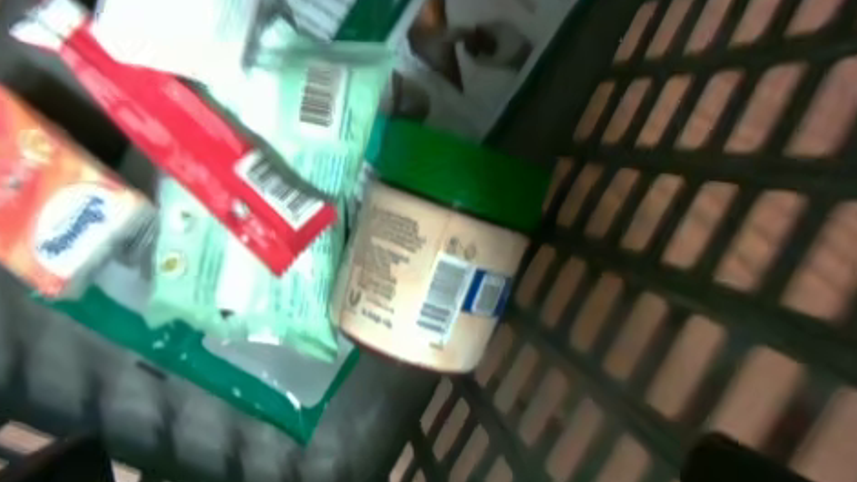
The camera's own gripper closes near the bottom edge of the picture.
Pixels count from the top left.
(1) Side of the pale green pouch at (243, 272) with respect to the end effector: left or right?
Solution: In this image, the pale green pouch at (243, 272) sits on the gripper's left.
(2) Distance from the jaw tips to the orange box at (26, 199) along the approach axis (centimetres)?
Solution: Counting only the direction the gripper points, the orange box at (26, 199) is ahead of the jaw tips by 13.1 centimetres.
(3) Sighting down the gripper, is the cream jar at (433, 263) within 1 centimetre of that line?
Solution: no
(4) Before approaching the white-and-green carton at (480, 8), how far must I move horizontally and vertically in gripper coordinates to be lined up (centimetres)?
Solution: To center the white-and-green carton at (480, 8) on the tool axis, the gripper moves 3.7 centimetres to the right and 5.6 centimetres up.
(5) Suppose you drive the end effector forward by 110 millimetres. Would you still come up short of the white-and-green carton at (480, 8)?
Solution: yes
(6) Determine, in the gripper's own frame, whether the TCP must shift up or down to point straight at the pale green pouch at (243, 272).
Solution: In the gripper frame, the vertical direction toward the pale green pouch at (243, 272) is down.
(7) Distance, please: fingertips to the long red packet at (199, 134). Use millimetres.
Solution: The distance separating the long red packet at (199, 134) from the fingertips is 168 millimetres.
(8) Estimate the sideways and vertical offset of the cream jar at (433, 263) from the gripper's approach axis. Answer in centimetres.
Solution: To center the cream jar at (433, 263) on the tool axis, the gripper moves 1.5 centimetres to the right and 2.2 centimetres down.
